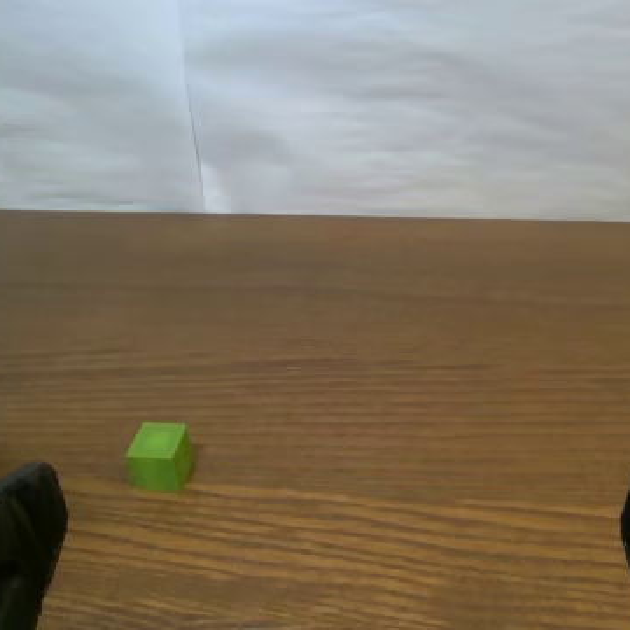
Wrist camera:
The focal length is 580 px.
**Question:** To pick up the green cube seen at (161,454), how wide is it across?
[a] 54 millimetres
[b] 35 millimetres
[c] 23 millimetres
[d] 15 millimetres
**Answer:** b

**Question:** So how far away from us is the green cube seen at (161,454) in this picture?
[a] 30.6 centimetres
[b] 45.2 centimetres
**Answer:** a

